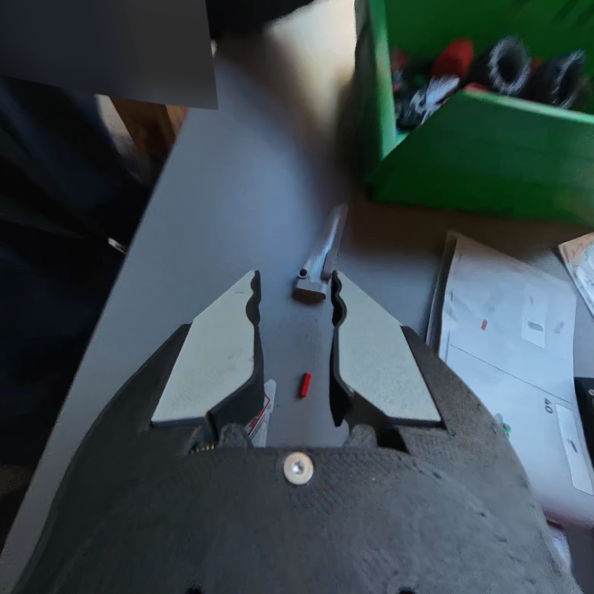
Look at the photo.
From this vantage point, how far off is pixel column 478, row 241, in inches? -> 8.9 in
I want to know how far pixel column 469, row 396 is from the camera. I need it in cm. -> 6.9 cm
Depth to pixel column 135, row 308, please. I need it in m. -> 0.166 m
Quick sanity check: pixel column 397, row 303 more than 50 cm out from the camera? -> no
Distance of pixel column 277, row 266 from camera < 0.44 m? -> yes
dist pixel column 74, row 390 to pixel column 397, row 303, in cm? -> 22.4 cm
